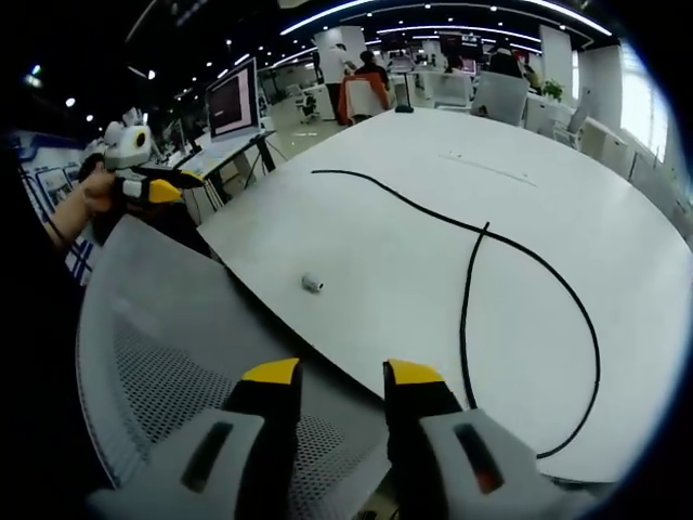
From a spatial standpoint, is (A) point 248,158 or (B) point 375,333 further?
(A) point 248,158

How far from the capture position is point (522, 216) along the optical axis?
35.4 centimetres

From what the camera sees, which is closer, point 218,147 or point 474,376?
point 474,376

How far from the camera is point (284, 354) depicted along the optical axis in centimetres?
28.3

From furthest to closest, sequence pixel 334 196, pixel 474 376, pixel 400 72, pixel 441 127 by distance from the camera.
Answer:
pixel 400 72 → pixel 441 127 → pixel 334 196 → pixel 474 376

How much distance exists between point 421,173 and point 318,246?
0.313m

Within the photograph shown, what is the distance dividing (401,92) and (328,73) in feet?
4.212

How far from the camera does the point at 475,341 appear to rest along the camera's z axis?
237 mm

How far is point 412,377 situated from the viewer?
0.083 m

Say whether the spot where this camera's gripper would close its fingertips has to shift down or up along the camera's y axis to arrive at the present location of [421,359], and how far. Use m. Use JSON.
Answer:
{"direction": "down", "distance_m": 0.050}

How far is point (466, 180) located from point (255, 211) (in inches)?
20.51

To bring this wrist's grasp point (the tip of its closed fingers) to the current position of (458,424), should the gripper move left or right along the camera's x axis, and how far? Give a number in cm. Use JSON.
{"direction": "right", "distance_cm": 2.8}

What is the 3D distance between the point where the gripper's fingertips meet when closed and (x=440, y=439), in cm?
8.5

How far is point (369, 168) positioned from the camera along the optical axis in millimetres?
563

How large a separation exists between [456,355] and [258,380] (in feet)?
0.763

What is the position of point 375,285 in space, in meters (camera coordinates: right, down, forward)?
(0.040, 0.031, 0.325)

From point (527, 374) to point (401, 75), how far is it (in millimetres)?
4395

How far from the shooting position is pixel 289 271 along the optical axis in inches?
14.77

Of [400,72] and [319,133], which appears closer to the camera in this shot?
[400,72]

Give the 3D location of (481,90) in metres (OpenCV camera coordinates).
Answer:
(0.915, -1.182, 1.022)

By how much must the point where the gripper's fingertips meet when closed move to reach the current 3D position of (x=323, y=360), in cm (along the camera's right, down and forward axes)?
(-3.5, 6.2, 14.8)

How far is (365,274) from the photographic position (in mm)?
341

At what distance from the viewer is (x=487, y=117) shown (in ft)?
3.398

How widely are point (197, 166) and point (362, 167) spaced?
48.1 cm

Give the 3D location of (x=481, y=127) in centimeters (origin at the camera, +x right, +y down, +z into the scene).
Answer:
(56.1, -57.0, 71.2)

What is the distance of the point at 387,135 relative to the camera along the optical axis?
723 mm

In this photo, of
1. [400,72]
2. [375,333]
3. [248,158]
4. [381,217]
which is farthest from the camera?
[400,72]
